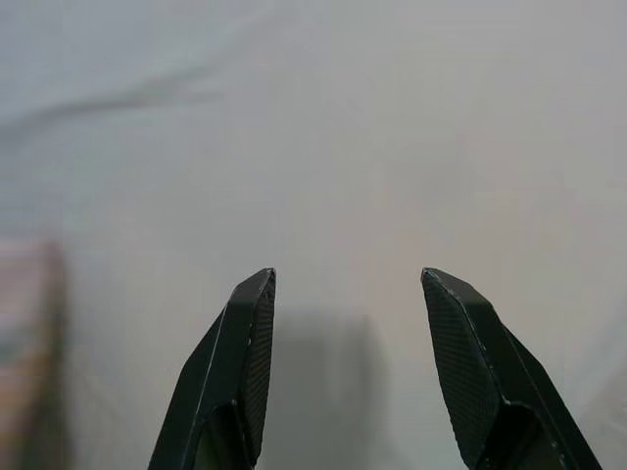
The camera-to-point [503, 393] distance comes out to 67 millimeters.
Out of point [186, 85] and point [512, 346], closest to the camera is point [512, 346].
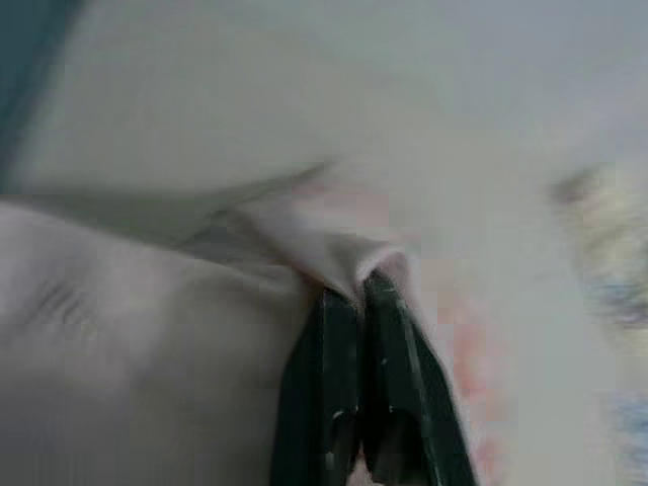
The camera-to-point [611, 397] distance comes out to 855 millimeters.
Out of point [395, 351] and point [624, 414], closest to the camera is point [395, 351].
